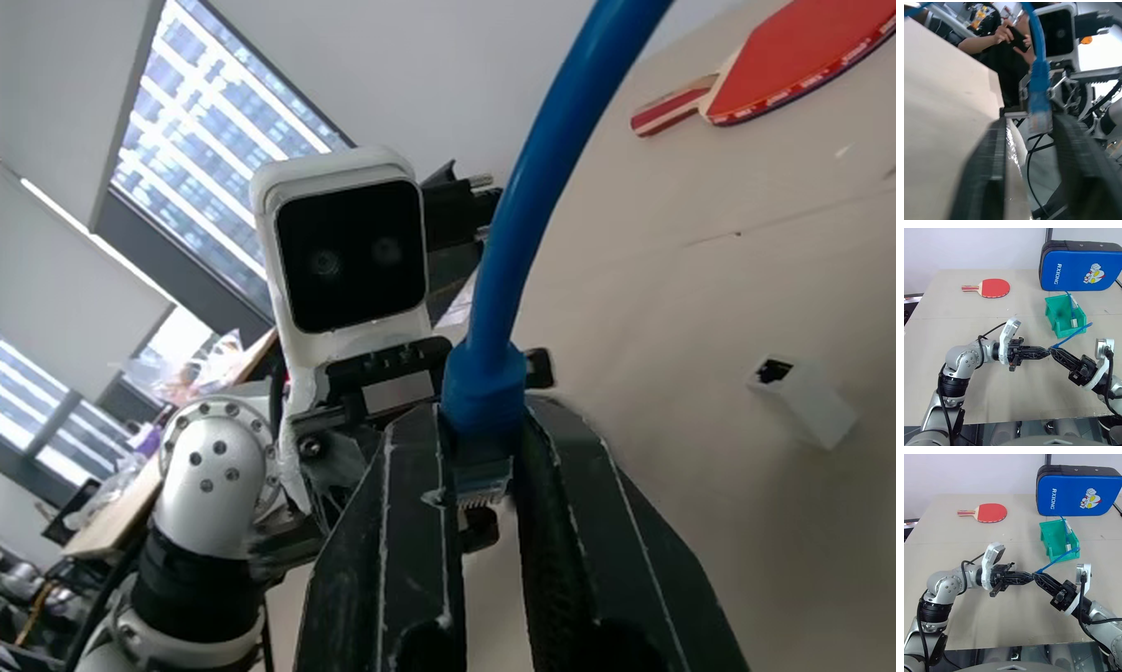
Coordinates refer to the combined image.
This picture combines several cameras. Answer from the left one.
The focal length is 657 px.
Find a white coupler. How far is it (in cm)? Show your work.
Pixel: (804, 403)
Edges: (765, 358), (844, 435)
Span in the image = √((844 − 765)² + (435 − 358)²) = 110 px
Real span ≈ 3.7 cm
Distance = focal length × real span / span in the image = 657 × 3.7 / 110 = 22.1 cm
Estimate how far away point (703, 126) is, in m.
0.50
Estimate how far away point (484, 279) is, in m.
0.07
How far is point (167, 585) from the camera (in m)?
0.28
